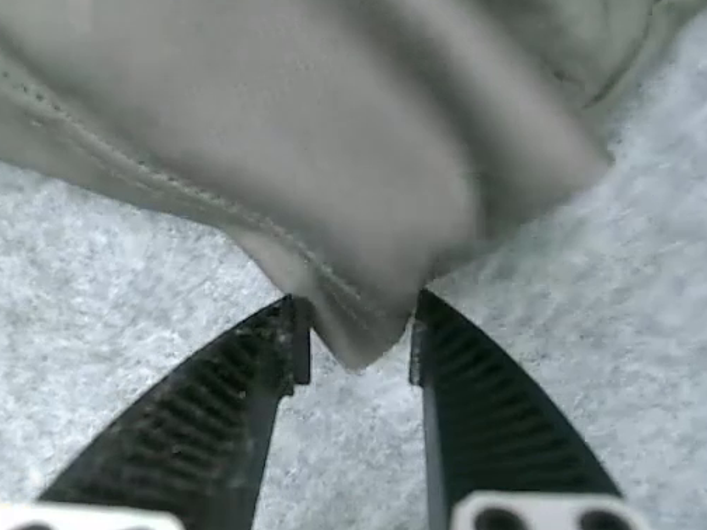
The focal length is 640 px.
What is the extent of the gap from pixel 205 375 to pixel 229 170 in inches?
1.61

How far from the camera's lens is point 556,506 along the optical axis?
0.265ft

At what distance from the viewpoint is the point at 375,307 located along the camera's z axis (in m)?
0.138

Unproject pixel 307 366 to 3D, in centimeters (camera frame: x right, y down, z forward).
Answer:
(-0.9, 2.0, 12.9)

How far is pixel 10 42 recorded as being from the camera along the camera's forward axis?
116 mm

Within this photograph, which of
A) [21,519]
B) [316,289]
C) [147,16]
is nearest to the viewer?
[21,519]

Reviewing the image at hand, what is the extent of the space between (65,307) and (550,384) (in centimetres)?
11.7

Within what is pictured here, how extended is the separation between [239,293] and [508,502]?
8.2cm

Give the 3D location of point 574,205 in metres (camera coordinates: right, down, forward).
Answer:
(0.049, -0.013, 0.140)

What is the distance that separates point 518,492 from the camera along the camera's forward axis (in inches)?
3.30

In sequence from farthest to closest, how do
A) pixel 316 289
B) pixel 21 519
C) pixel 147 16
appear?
pixel 316 289 → pixel 147 16 → pixel 21 519

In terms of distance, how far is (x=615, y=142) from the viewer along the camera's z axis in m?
0.134

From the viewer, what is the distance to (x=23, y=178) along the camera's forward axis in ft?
0.440

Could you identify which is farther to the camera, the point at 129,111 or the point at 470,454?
the point at 129,111

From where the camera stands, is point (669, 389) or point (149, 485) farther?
point (669, 389)

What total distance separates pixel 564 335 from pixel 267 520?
88 mm

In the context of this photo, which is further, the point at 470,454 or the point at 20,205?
the point at 20,205

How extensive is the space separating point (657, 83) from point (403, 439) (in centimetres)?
10.1

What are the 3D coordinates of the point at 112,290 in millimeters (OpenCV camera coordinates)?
(-55, 6, 145)

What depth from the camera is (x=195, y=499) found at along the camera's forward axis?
8.3 centimetres

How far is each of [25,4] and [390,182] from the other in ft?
0.244

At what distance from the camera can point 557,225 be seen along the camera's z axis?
14.2cm

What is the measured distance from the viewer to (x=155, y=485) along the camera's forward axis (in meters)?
0.085
